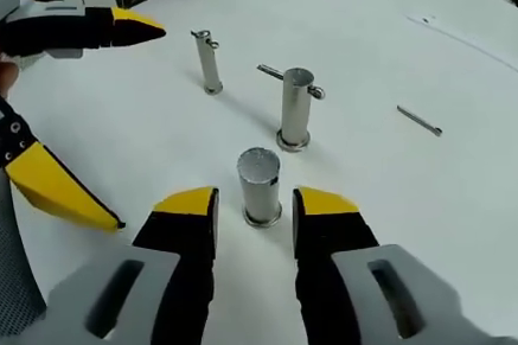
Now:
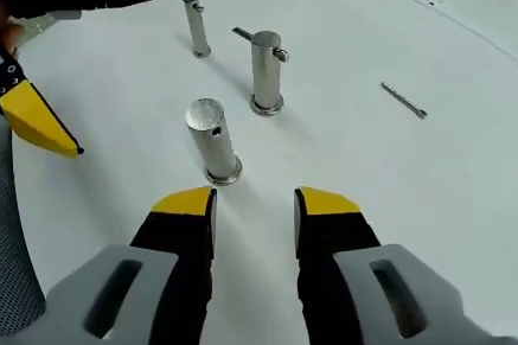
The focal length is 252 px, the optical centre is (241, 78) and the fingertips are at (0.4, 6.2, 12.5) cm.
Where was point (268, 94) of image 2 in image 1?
[296, 130]
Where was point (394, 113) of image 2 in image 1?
[412, 135]
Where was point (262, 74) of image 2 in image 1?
[292, 111]
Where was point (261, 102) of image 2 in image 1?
[289, 139]
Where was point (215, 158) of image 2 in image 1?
[258, 203]
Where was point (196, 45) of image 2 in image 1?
[207, 82]
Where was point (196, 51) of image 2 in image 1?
[207, 88]
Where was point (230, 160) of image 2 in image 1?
[274, 204]
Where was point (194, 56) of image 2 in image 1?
[206, 92]
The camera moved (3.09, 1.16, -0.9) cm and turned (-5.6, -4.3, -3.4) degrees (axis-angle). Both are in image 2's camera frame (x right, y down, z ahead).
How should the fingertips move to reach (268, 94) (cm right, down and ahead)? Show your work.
Match in image 1: (296, 130)
Lens distortion: small
Without the rotation = (296, 130) rotated by (5.6, 4.3, 3.4) degrees = (313, 109)
Shift in x = 313 - 268 = 45 px
Pixels from centre = 313 - 241 = 72 px
Depth = (focal length * move right - pixels from centre * move ahead) / shift = (252 * 3.09 - 72 * (-0.9)) / 45 = (778.68 - (-64.8)) / 45 = 843.48 / 45 = 18.7 cm
Right of the camera = (x - centre x) * depth / focal length = (268 - 241) * 18.7 / 252 = 2.0 cm
Down from the camera = (y - centre y) * depth / focal length = (94 - 78) * 18.7 / 252 = 1.2 cm
From the fingertips = (right, down, depth) - fingertips = (2.0, 1.2, 18.7) - (0.4, 6.2, 12.5) = (1.6, -5.0, 6.2) cm
Is that point where the fingertips would close? no
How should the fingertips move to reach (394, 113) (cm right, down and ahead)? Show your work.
Match in image 1: (412, 135)
Lens distortion: too large to triangulate
Depth by eye ~ 18.0 cm
Right of the camera ~ 12.8 cm
Down from the camera ~ 2.9 cm
From the fingertips = (right, down, depth) - fingertips = (12.8, 2.9, 18.0) - (0.4, 6.2, 12.5) = (12.4, -3.3, 5.5) cm
Is that point where the fingertips would close? no
